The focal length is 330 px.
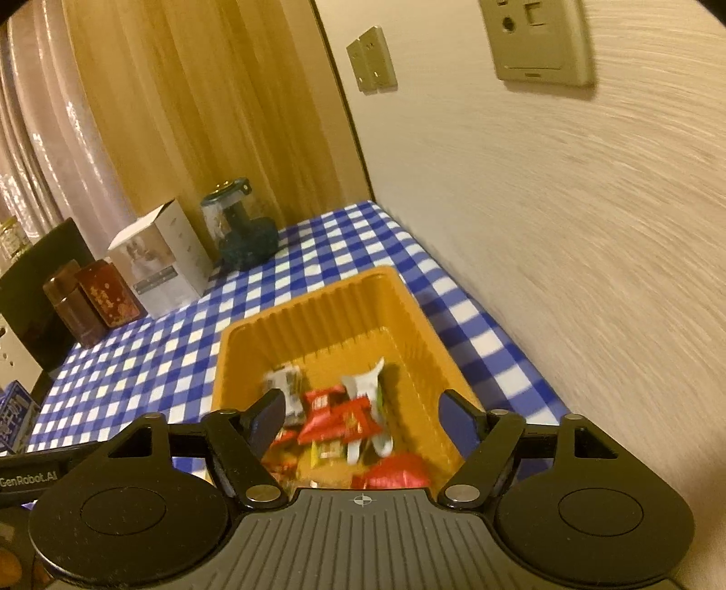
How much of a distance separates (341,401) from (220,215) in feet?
1.438

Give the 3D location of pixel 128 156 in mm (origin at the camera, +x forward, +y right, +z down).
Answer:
(538, -497, -337)

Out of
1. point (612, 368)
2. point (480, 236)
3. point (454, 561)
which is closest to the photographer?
point (454, 561)

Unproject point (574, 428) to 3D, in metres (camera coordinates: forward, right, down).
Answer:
(0.074, 0.057, 0.031)

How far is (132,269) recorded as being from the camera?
550 millimetres

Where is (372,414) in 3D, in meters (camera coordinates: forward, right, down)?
(0.278, 0.009, 0.084)

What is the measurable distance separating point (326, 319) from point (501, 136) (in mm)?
270

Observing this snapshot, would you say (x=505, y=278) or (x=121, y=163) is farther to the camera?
(x=121, y=163)

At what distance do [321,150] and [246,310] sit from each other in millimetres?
377

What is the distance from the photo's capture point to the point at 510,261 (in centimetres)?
28.6

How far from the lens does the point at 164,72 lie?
18.29 inches

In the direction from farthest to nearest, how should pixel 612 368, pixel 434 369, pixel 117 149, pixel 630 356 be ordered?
1. pixel 117 149
2. pixel 434 369
3. pixel 612 368
4. pixel 630 356

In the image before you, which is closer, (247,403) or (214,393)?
(214,393)

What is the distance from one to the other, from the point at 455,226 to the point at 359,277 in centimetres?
12.9

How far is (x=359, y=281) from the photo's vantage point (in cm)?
38.4

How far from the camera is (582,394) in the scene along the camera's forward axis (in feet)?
0.751

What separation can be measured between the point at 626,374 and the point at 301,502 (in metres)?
0.218

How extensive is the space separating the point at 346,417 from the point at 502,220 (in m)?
0.217

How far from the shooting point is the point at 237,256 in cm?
62.2

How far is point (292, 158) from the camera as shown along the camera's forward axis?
65.4 cm

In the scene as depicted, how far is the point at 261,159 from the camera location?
63.7 cm

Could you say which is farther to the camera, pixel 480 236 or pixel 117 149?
pixel 117 149

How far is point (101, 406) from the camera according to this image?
446 millimetres
